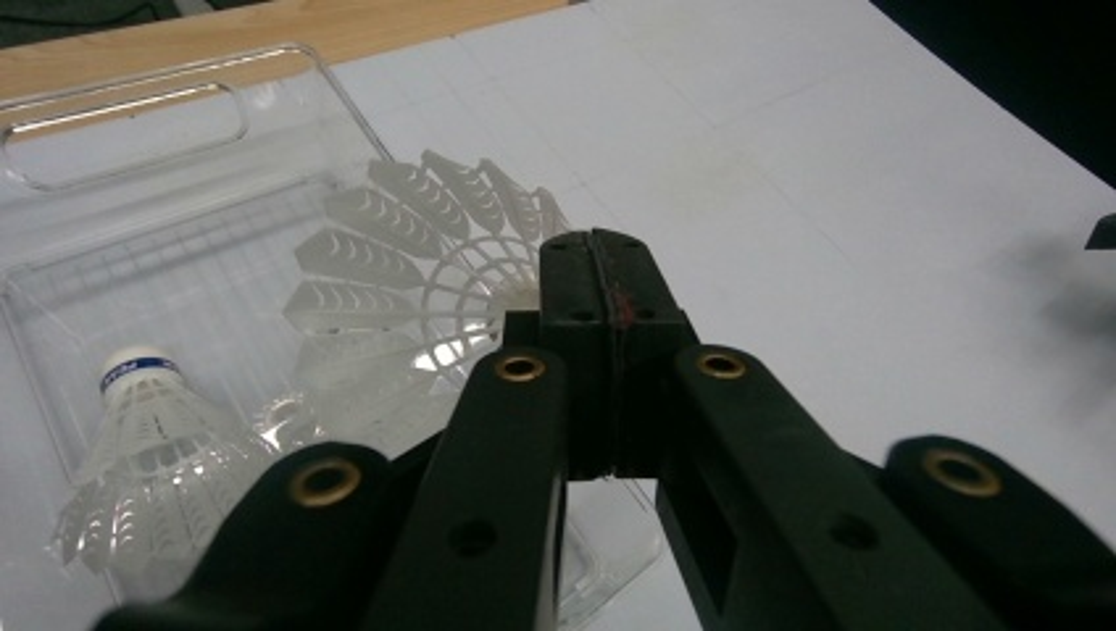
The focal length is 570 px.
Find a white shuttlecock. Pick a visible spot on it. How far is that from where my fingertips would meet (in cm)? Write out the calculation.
Where the fingertips would meet: at (584, 291), depth ~ 10.8 cm
White shuttlecock: at (175, 458), depth ~ 20.2 cm
Forward = object depth - fingertip depth = 20.2 - 10.8 = 9.4 cm
Right of the fingertips ~ -14.2 cm
Down from the fingertips ~ 5.6 cm
Total distance = sqrt(forward**2 + right**2 + down**2) = sqrt(9.4**2 + (-14.2)**2 + 5.6**2) = 17.9 cm
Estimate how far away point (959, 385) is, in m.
0.330
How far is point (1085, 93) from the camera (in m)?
0.536
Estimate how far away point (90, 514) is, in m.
0.201
